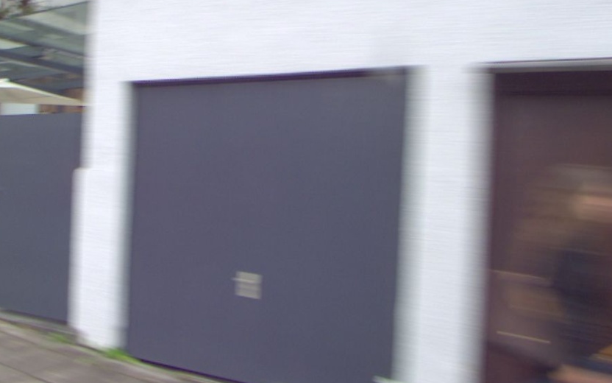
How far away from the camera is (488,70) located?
4.09 m

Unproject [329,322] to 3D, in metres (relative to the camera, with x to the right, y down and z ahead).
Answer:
(0.14, 0.80, 4.67)

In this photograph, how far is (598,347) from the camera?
136 inches

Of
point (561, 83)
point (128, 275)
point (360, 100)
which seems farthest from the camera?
point (128, 275)

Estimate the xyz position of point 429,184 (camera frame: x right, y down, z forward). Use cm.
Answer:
(70, -4, 432)

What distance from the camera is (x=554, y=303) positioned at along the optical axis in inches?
124

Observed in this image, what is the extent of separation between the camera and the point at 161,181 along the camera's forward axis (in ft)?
17.4

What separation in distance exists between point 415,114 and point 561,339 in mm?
1701

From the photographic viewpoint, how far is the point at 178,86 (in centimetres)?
529

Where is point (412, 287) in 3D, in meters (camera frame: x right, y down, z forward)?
(0.61, 0.54, 4.39)

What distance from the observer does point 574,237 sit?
3225 millimetres

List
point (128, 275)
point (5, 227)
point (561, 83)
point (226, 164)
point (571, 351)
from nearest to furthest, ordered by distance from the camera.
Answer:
point (571, 351) < point (561, 83) < point (226, 164) < point (128, 275) < point (5, 227)

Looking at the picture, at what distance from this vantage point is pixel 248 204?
498 cm

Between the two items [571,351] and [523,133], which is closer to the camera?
[571,351]

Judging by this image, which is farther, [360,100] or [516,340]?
[360,100]

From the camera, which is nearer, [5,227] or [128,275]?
[128,275]

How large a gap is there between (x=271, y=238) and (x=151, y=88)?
1516 mm

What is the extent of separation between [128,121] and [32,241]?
1404 millimetres

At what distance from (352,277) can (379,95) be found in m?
1.09

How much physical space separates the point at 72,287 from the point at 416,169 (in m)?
3.01

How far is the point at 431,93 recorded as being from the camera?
434cm

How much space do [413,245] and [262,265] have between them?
3.41 feet

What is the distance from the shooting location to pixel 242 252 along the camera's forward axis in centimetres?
499
